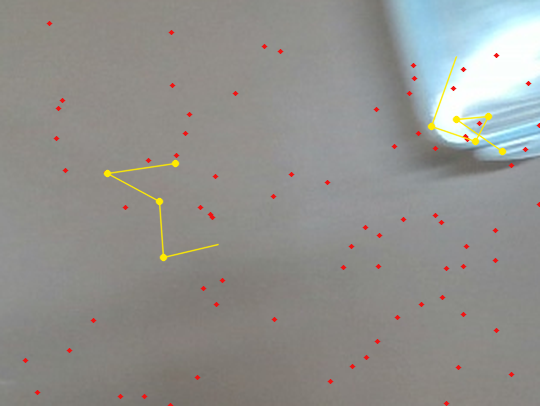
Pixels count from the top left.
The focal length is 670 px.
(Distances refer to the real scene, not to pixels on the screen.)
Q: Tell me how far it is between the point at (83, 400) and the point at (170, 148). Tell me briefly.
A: Around 21.4 centimeters.
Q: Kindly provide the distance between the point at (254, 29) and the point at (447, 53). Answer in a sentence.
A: I get 14.8 centimeters.
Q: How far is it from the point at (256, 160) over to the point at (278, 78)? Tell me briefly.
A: About 6.2 centimeters.
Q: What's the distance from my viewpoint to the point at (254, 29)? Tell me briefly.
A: Somewhere near 51.2 centimeters.
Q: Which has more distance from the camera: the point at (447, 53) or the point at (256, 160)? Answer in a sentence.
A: I think the point at (256, 160).
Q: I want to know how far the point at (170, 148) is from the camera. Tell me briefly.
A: 51.7 centimeters or so.
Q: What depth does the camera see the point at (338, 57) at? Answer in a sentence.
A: It's about 50.8 centimeters away.
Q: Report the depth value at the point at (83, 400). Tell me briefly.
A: 52.3 centimeters, roughly.
